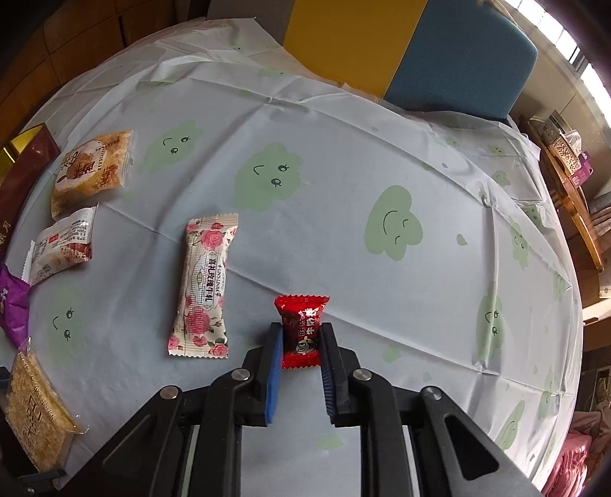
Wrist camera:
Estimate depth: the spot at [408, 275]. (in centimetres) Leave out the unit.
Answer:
15
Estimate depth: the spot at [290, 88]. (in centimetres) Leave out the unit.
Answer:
20
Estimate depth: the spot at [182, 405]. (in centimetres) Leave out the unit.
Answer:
6
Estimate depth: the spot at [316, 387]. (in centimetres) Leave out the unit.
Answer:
12
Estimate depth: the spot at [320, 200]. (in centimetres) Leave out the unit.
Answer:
16
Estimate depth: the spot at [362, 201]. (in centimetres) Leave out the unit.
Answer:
16
